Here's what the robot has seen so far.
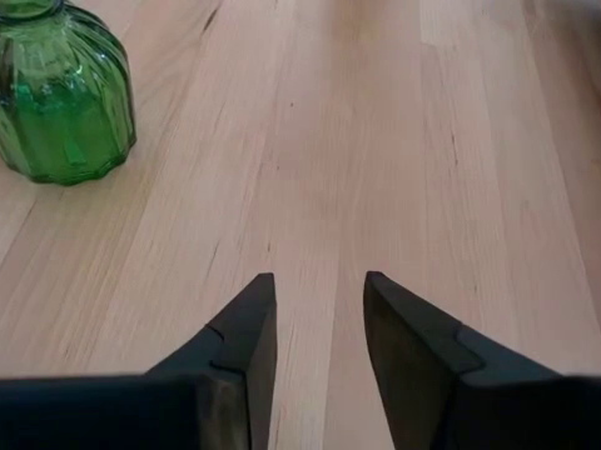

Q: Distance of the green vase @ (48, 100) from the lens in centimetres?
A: Approximately 14.9 centimetres
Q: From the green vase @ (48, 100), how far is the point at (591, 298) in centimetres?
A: Approximately 27.2 centimetres
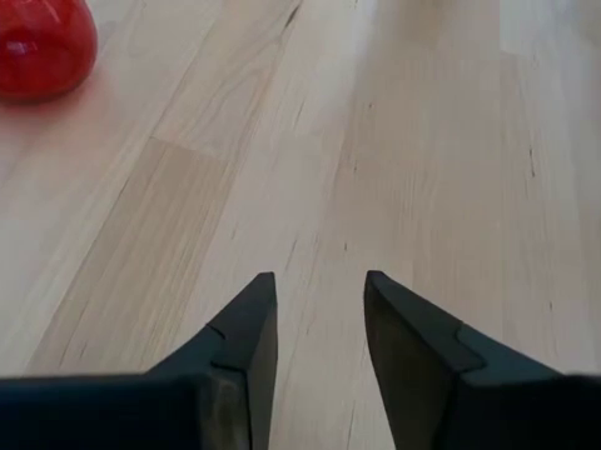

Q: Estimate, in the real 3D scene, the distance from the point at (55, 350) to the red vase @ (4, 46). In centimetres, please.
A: Approximately 13.0 centimetres
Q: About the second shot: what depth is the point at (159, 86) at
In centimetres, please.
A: Approximately 21.2 centimetres
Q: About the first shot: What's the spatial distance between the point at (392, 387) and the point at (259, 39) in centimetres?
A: Approximately 23.4 centimetres
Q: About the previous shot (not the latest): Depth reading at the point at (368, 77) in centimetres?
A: Approximately 26.5 centimetres
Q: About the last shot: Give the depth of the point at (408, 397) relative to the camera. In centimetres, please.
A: Approximately 7.8 centimetres
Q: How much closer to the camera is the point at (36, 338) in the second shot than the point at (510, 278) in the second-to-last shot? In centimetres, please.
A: 6.9 centimetres
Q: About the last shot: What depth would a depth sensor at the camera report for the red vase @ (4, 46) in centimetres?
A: Approximately 16.7 centimetres
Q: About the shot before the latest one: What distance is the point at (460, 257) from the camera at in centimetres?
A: Approximately 21.4 centimetres
